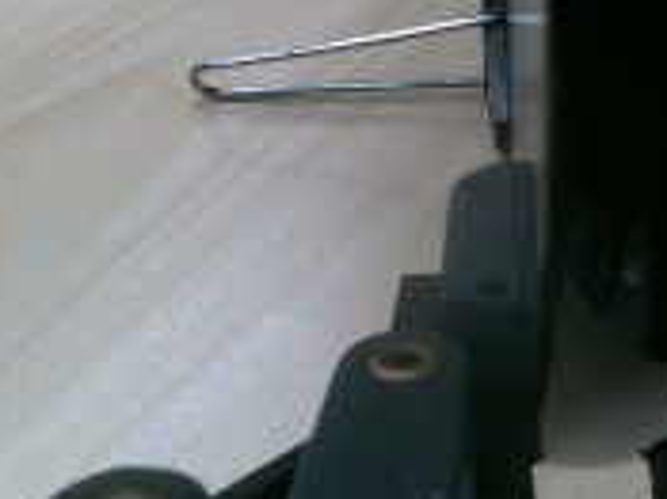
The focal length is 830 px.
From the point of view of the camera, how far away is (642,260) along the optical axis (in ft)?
0.190

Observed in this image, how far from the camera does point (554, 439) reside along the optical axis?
0.252 ft

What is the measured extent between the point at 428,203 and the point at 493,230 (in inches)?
3.99

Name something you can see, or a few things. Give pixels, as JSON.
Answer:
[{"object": "wire stand", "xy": [337, 66]}]

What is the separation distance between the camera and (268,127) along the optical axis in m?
0.202

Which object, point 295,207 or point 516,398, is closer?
point 516,398

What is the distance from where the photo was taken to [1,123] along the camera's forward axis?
20.2 centimetres

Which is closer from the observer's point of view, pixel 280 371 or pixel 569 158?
pixel 569 158

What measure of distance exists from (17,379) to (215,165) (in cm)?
5.9

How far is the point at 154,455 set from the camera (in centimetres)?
17.4

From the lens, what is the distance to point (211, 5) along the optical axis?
8.51 inches

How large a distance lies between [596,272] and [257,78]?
15.9cm

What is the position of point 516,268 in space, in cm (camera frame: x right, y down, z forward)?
(1.9, 0.2, 8.6)

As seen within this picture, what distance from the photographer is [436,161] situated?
0.199 meters

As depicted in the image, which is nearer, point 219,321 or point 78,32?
point 219,321

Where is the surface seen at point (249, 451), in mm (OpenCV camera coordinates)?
(-15, 40, 174)

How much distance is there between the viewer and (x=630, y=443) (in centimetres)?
7.6

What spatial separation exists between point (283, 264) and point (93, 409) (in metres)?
0.047
